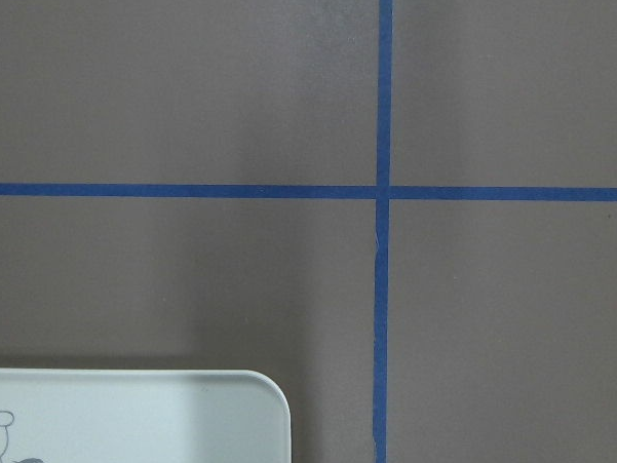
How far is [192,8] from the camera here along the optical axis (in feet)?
1.220

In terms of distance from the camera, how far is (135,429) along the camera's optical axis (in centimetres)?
36.2

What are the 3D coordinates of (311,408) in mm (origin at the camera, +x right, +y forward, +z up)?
(2, 359, -133)

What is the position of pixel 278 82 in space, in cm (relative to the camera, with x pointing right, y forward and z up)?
(-2.3, 36.6, 11.6)

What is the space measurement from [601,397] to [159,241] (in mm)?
350

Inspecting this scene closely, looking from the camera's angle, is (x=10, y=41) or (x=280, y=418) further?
(x=10, y=41)

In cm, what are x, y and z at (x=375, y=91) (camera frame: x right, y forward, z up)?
(5.1, 36.2, 10.7)

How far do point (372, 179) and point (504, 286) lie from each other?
0.127m

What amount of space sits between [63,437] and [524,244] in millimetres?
381

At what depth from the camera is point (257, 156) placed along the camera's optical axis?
0.366 metres

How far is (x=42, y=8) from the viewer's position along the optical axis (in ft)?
1.245

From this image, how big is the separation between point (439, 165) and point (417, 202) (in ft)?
0.107

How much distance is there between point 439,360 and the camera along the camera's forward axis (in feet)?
1.165

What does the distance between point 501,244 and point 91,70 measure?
34.7cm

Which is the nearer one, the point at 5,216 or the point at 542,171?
the point at 542,171

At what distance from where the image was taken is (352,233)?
1.183 ft

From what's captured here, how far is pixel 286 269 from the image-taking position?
0.363 metres

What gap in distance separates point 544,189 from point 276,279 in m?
0.212

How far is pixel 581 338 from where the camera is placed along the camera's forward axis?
0.350m

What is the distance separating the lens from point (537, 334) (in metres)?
0.352
